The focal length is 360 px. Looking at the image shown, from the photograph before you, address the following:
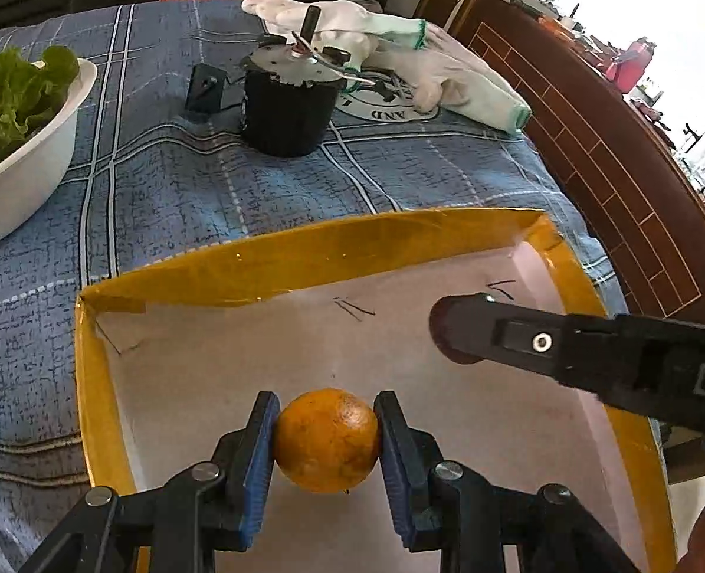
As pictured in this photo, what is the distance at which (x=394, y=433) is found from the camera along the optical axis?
0.308ft

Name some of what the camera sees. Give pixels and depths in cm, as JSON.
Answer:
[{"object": "brick ledge", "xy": [616, 158], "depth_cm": 61.4}, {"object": "metal lid", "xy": [278, 64], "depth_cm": 17.2}, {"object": "plum", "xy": [442, 326], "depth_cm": 12.1}, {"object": "yellow-rimmed tray", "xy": [304, 258], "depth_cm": 14.3}]

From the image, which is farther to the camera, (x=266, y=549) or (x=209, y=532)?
(x=266, y=549)

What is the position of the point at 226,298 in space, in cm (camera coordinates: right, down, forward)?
(-5.0, 0.4, 13.7)

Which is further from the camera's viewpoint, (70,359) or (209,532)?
(70,359)

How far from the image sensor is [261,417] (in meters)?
0.099

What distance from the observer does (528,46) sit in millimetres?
740

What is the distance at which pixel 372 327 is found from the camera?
16.4cm

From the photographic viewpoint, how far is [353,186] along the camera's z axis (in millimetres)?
210

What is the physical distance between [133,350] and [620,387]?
0.511ft

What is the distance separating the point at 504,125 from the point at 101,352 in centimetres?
32.7

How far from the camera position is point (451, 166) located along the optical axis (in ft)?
0.818

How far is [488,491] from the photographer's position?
0.221 ft

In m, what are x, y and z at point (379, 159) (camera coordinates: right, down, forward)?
(0.019, -0.086, 0.235)

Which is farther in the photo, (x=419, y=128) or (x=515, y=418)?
(x=419, y=128)

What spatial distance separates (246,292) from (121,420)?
72 mm

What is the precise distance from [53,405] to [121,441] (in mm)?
39

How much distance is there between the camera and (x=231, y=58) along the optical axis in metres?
0.240
